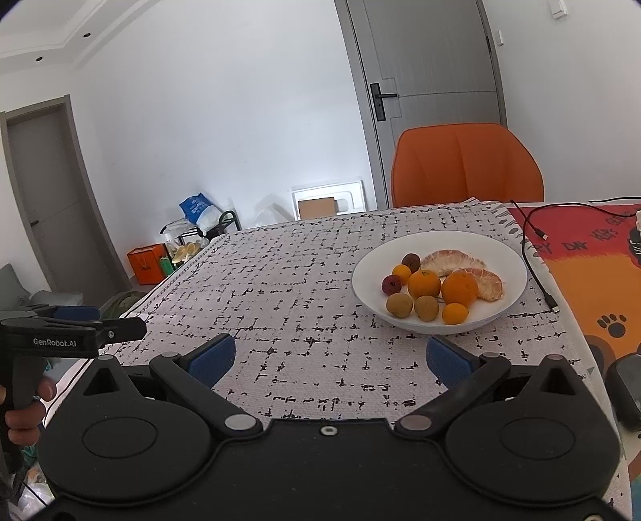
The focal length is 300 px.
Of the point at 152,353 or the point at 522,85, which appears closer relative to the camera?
the point at 152,353

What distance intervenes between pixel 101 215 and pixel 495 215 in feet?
9.593

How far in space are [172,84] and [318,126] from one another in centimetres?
116.5

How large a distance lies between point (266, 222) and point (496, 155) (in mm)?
1388

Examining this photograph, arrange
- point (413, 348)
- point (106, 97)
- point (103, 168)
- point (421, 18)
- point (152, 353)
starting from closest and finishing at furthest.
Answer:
point (413, 348)
point (152, 353)
point (421, 18)
point (106, 97)
point (103, 168)

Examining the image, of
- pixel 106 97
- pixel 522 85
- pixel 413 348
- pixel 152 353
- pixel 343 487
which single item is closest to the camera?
pixel 343 487

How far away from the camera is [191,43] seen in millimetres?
1479

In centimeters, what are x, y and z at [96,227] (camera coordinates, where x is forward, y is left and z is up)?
(208.5, 209.6, 33.3)

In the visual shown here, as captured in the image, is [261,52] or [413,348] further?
[261,52]

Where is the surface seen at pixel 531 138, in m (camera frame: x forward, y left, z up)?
(1.127, -0.998, 0.622)

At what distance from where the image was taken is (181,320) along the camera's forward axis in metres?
0.401

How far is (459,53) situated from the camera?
1.267m

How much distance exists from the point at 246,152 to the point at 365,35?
1062 millimetres

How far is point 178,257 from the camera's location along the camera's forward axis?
207.4cm

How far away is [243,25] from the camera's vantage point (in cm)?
139.6

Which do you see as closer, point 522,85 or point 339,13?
point 522,85

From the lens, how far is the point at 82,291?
1.935 m

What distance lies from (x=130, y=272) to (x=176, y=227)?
39.02 inches

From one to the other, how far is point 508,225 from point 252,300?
0.427 metres

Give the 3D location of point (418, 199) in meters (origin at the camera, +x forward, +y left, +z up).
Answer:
(0.772, -0.240, 0.176)

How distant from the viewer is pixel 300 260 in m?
0.485

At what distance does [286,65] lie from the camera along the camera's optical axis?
1510mm

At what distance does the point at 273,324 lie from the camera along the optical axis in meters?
0.356
